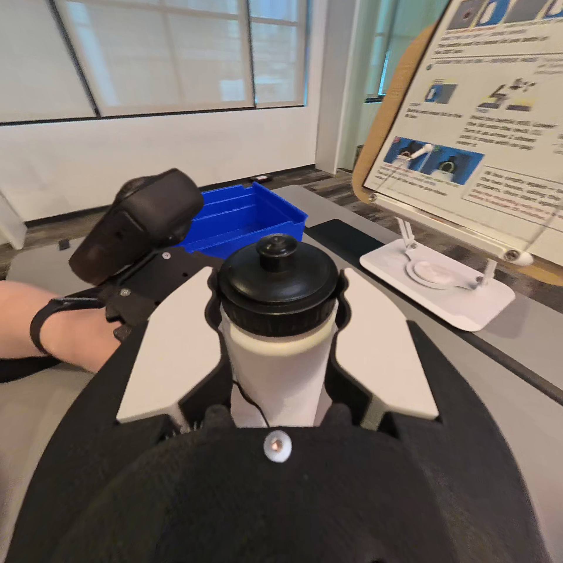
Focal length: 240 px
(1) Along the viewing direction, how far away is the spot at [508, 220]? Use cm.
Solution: About 26.5 cm.
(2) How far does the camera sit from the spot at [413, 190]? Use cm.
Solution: About 34.0 cm.
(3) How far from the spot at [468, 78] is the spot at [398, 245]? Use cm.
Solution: About 28.7 cm.
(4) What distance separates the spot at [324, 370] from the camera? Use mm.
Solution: About 154 mm.
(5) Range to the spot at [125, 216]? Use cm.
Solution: About 10.2 cm.
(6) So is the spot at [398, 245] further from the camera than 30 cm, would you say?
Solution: Yep.
